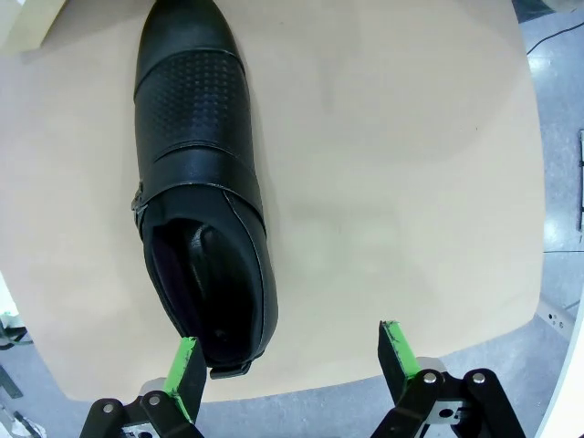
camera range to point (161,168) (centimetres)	17.1
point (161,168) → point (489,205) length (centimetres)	26.6
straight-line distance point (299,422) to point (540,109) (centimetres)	177.9
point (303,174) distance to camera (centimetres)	25.5
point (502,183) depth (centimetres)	25.8
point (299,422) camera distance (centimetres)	141.3
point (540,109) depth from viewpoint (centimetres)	105.2
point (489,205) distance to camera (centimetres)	26.4
